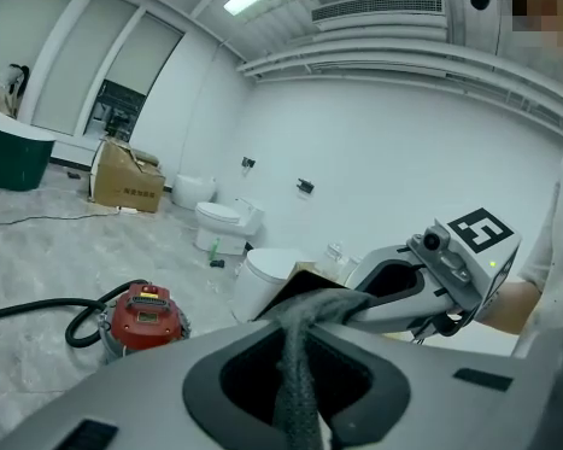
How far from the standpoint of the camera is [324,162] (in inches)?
73.55

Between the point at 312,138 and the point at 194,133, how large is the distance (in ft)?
6.897

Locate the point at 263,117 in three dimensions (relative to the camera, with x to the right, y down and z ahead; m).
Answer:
(-0.292, -1.686, 2.634)

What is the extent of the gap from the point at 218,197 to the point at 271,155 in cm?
124.0

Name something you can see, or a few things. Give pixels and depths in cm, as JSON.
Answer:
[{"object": "vacuum cleaner", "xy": [145, 314], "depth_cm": 45.4}]

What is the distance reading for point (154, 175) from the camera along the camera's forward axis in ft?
6.095

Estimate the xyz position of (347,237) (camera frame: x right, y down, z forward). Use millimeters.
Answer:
(611, 110, 1613)

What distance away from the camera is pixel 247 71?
2686 millimetres

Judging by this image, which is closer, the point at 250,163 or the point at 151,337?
the point at 151,337

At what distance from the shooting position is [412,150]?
4.345 ft

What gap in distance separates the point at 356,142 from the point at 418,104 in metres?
0.740

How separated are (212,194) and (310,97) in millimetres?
2079

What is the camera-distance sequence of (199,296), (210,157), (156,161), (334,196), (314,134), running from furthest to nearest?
(210,157)
(156,161)
(314,134)
(334,196)
(199,296)

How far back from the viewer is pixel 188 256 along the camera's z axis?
1.618m

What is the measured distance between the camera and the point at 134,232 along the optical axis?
146.9 centimetres

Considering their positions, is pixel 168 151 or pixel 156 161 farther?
pixel 168 151

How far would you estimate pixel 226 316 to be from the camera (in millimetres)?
1164

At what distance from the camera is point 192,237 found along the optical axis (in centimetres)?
199.4
